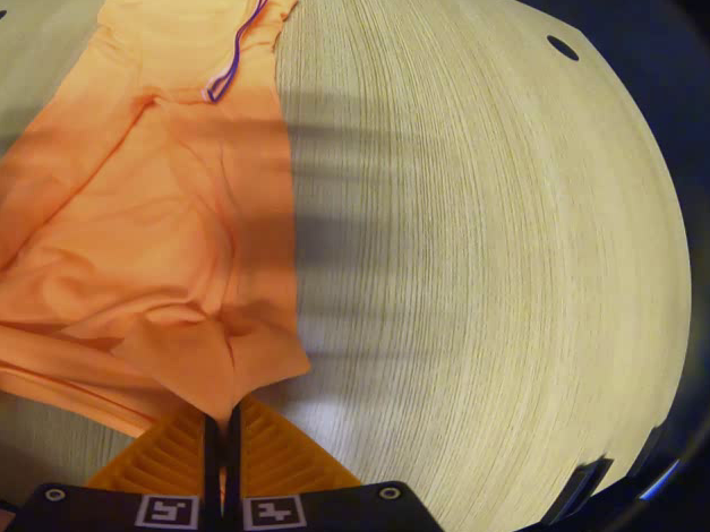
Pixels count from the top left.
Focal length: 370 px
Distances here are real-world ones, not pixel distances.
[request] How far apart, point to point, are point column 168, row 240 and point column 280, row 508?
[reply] Close to 151 millimeters.
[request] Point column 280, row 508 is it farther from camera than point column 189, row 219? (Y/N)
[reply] N.
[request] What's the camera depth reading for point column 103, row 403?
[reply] 135 millimeters.
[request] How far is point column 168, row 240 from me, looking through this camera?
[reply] 165 millimeters, roughly.
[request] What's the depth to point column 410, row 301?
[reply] Its depth is about 206 millimeters.
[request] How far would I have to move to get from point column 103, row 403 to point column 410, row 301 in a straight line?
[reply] Around 175 millimeters, point to point.
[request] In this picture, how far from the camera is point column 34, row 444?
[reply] Maybe 130 millimeters.
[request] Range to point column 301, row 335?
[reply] The camera is 186 millimeters from point column 301, row 335.
